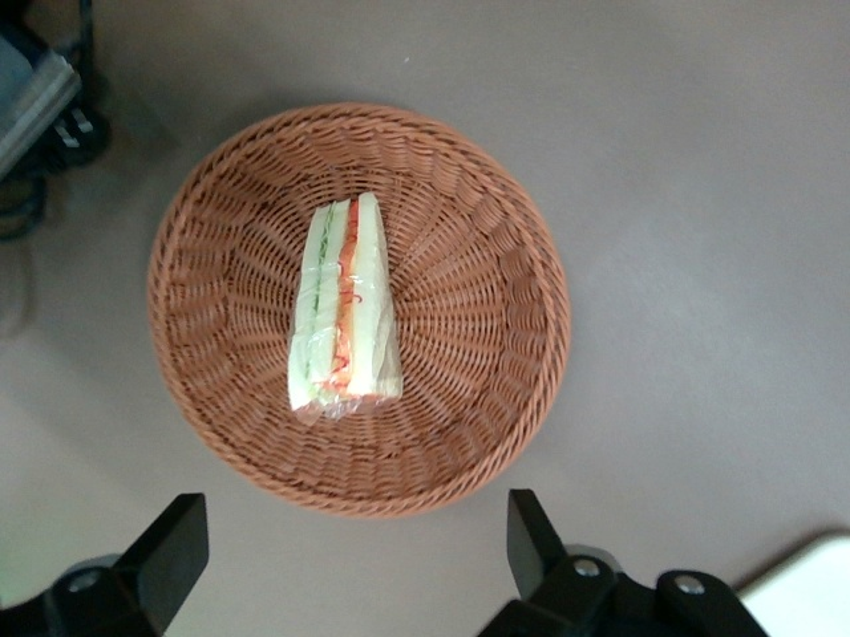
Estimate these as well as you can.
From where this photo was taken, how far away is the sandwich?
12.2 inches.

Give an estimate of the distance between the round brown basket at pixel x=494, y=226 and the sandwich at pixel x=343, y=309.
4.7 inches.

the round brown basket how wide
11.4 inches.

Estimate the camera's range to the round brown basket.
13.8 inches.

